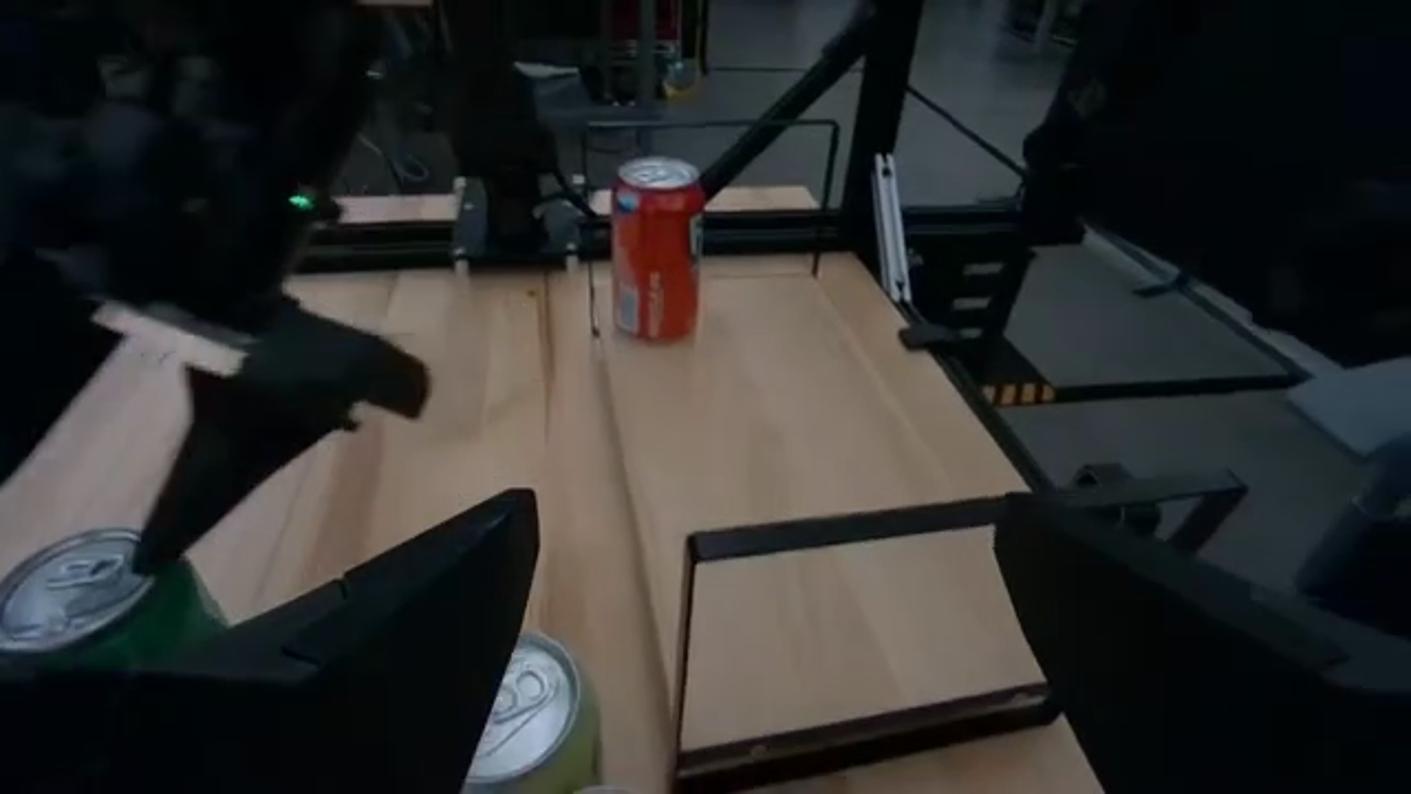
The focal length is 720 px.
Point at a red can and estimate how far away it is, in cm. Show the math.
Location: (658, 197)
Edge pixels: (659, 157), (659, 338)
Apparent span = 338 - 157 = 181 px
True span ≈ 13.2 cm
Depth = focal length · true span / apparent span = 720 · 13.2 / 181 = 52.5 cm
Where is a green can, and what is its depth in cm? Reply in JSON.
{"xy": [91, 616], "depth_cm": 25.4}
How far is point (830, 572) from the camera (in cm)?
39.0
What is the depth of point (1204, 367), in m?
2.270
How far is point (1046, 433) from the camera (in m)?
1.930
